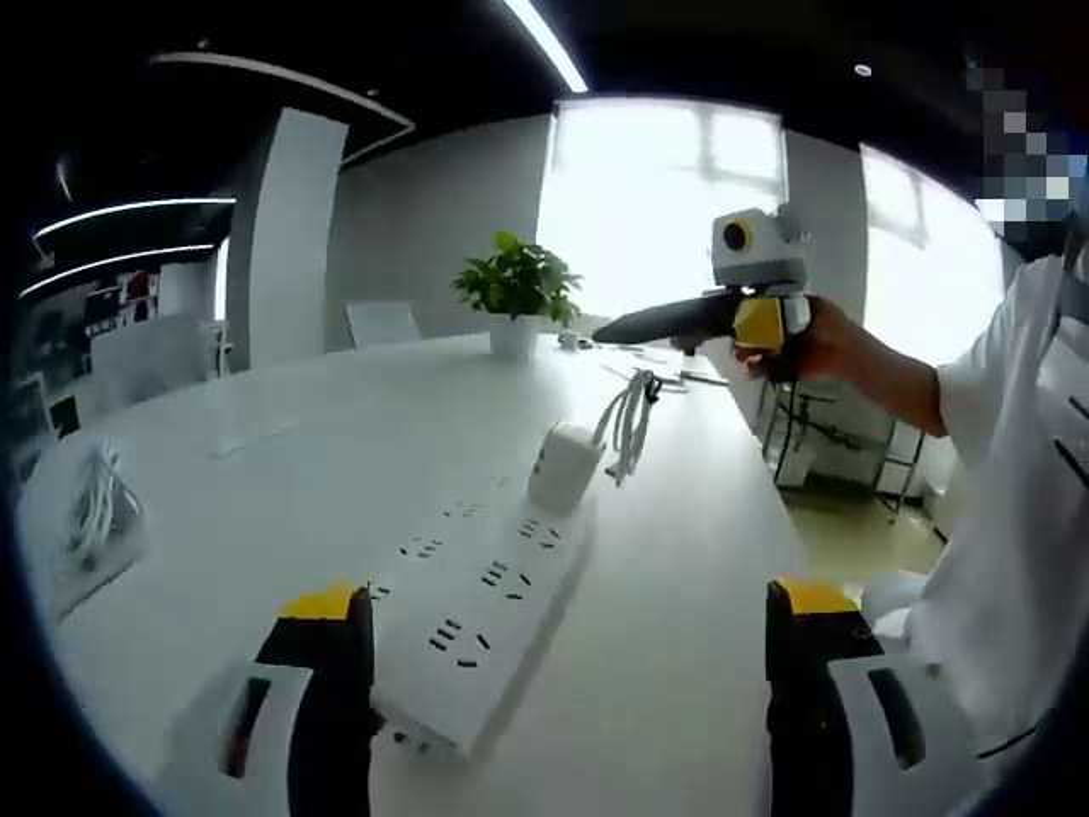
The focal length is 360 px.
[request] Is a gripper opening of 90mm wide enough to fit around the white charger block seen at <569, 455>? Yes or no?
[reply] yes
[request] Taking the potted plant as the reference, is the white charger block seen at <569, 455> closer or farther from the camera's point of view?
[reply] closer
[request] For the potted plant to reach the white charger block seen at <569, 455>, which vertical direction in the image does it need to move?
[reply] down
